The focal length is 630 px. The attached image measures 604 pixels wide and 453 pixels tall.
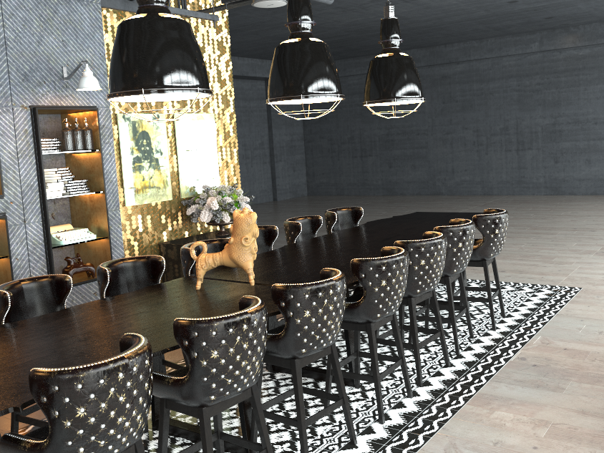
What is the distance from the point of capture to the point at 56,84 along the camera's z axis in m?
6.42

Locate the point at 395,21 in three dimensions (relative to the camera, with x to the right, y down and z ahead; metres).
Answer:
(0.88, -1.94, 5.91)

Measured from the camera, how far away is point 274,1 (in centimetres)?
638

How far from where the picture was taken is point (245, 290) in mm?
4154

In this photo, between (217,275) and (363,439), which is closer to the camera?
(363,439)

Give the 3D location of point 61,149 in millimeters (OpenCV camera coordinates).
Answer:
(-2676, -857, 7160)

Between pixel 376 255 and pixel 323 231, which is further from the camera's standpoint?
pixel 323 231

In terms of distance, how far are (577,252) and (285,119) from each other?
12.8m

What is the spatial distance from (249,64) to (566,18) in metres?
8.58

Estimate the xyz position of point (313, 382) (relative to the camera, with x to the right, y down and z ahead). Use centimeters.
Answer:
(9, 120, 496)

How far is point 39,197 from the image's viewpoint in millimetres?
6321

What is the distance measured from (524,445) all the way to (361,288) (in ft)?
4.85

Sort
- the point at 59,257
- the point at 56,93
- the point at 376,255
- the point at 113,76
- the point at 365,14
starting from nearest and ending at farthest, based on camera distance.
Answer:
the point at 113,76, the point at 376,255, the point at 56,93, the point at 59,257, the point at 365,14

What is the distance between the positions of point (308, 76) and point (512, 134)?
13.8m

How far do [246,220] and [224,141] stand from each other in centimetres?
468

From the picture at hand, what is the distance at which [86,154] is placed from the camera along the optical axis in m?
6.95

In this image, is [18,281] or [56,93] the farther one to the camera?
[56,93]

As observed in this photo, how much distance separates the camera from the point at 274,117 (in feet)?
65.8

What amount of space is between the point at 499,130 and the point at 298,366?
49.9ft

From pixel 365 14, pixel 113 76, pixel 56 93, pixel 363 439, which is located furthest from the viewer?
pixel 365 14

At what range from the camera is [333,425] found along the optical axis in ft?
13.8

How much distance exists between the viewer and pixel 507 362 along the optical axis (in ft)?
16.6

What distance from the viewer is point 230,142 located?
888cm
